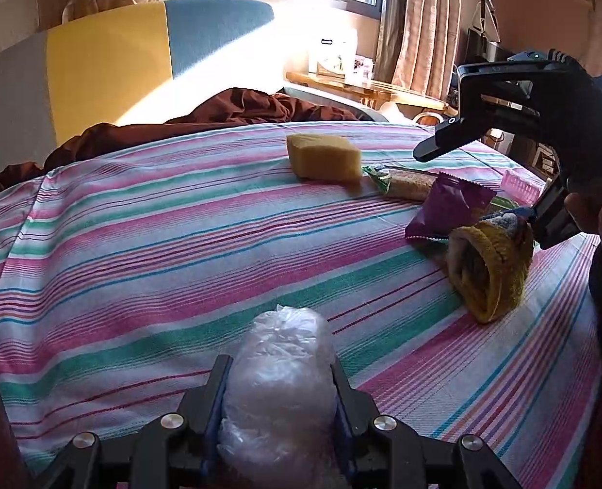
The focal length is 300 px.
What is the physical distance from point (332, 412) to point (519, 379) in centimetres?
12.4

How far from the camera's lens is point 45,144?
596 mm

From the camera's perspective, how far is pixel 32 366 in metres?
0.102

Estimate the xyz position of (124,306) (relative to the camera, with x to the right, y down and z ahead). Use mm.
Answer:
(-94, 31, 136)

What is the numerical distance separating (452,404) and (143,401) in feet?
0.456

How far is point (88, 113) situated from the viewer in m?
0.645

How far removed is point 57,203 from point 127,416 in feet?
0.859

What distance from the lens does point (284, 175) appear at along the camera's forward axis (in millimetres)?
291

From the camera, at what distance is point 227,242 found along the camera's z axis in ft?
0.635

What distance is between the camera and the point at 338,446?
74 mm

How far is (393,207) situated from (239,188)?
139mm

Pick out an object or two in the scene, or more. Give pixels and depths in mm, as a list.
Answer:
- striped cloth [142, 259]: 169 mm

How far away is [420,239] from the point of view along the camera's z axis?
22.4 cm

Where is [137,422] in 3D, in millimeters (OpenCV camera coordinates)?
(-64, 69, 88)

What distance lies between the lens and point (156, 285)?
0.502ft

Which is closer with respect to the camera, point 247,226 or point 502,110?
point 502,110

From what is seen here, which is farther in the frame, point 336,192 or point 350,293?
point 336,192

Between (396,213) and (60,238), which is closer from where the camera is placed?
(60,238)
